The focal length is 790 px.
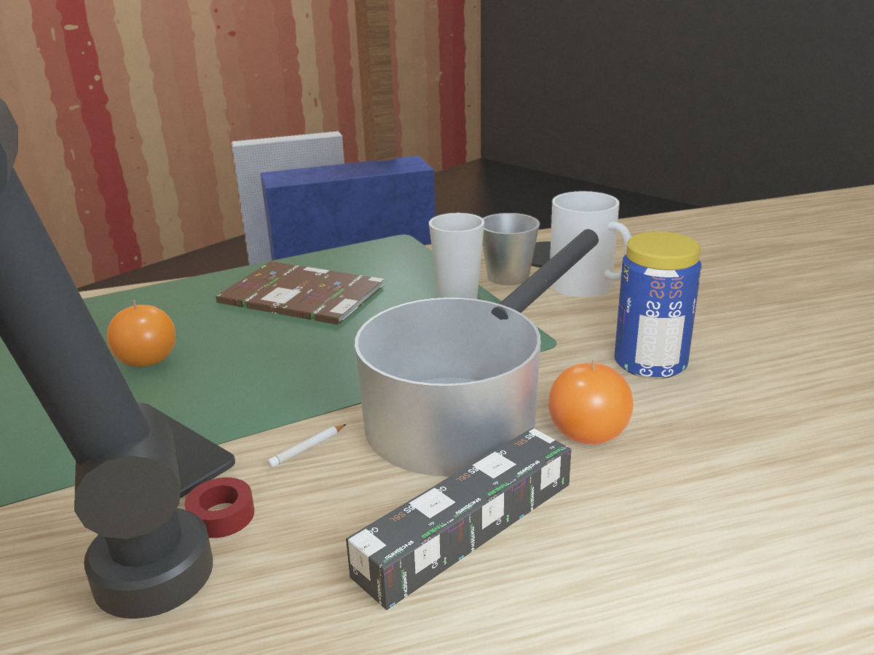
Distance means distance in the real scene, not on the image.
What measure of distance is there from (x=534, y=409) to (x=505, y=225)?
410mm

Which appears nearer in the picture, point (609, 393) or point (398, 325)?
point (609, 393)

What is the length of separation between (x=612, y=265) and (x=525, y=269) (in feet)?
0.372

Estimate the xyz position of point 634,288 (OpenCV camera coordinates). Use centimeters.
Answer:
(19.8, -3.9, 79.9)

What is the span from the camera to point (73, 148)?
3245 millimetres

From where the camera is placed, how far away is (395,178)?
2.421 metres

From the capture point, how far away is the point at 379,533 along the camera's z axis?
22.81 inches

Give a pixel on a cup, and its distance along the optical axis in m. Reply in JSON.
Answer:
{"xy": [509, 247], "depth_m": 1.023}

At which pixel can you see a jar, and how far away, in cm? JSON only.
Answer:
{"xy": [657, 304], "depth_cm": 79.1}

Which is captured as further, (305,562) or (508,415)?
(508,415)

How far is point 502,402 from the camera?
0.677 m

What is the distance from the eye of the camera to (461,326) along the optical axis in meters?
0.812

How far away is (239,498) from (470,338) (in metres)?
0.287

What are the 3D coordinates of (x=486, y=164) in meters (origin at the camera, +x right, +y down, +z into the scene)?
(0.313, -1.026, 4.979)

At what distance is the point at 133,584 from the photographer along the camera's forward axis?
0.550 meters

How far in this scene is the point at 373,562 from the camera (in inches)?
21.86

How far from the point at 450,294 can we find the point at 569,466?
13.77 inches

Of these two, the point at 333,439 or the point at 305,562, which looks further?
the point at 333,439

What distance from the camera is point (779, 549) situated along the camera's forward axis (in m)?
0.609
